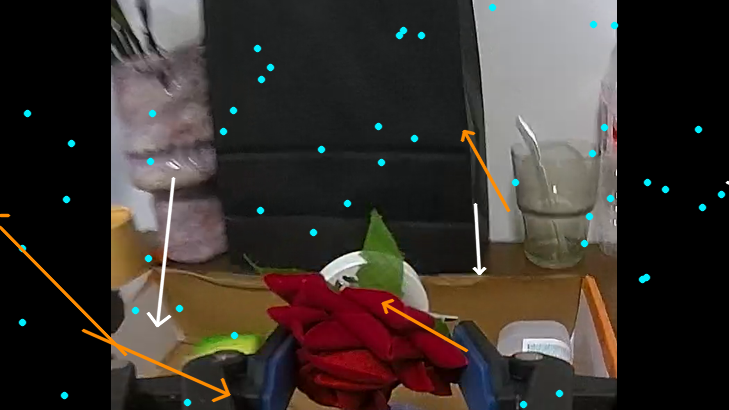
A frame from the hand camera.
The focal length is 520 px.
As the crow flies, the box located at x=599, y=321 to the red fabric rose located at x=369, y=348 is 19.7 cm.
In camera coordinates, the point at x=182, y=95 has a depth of 50.4 cm.
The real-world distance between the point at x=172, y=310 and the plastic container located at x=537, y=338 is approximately 28.7 cm.
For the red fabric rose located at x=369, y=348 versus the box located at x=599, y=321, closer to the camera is the red fabric rose.
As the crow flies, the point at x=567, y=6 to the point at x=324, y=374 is 44.6 cm.
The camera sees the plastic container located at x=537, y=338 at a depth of 25.9 cm.
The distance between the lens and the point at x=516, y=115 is 49.9 cm.
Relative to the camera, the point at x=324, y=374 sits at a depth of 11.8 cm.
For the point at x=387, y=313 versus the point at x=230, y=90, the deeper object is the point at x=230, y=90.
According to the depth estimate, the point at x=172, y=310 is 39.9 cm from the camera.
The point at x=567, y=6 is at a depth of 44.1 cm.
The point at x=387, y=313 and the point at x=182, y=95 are 45.2 cm apart.
